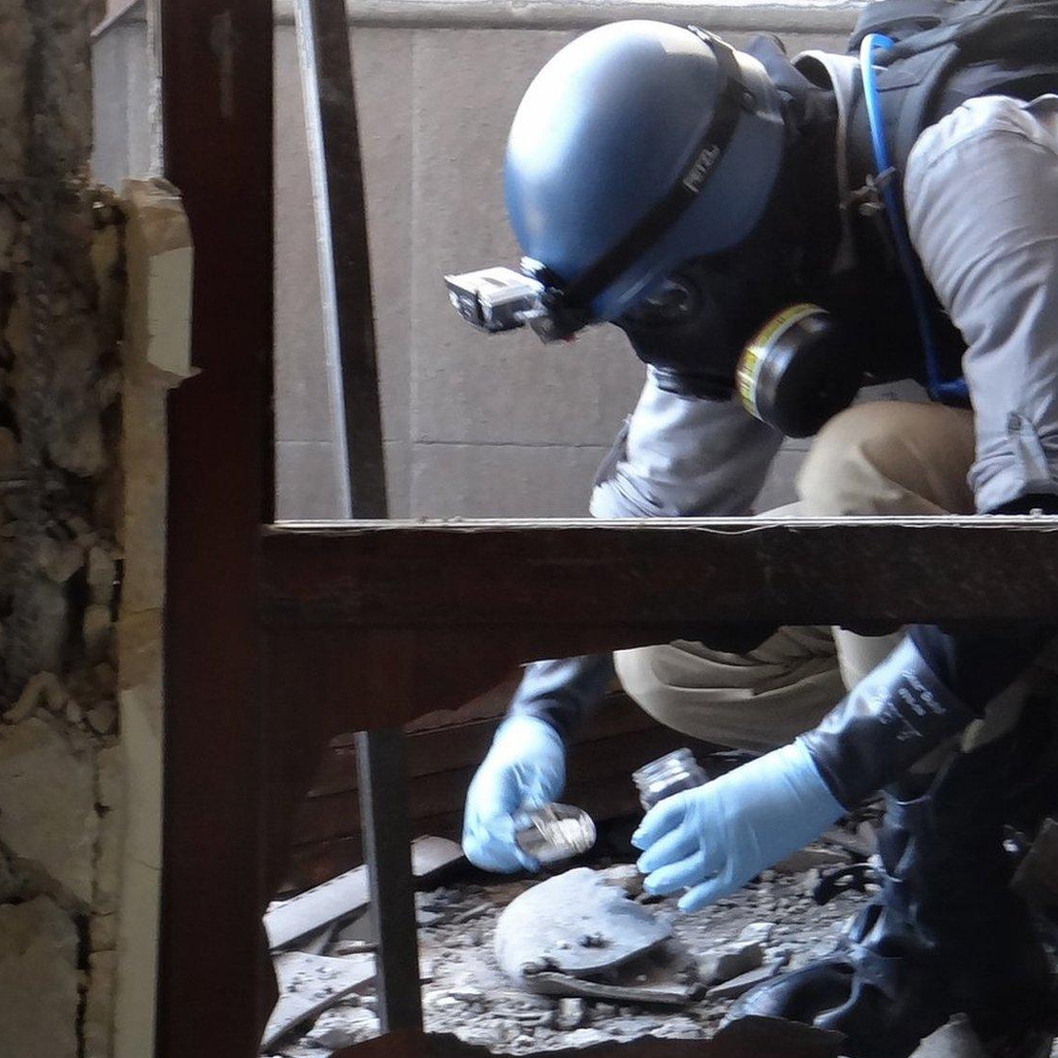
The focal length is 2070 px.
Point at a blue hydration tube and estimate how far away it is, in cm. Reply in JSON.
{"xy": [903, 219], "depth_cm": 178.4}
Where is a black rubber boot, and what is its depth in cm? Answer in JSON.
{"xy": [925, 928], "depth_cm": 188.3}
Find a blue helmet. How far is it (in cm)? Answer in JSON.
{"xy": [640, 161], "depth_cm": 174.8}
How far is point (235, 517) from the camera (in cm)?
134.6
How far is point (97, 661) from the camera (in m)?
1.347
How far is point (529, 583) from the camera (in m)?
1.367
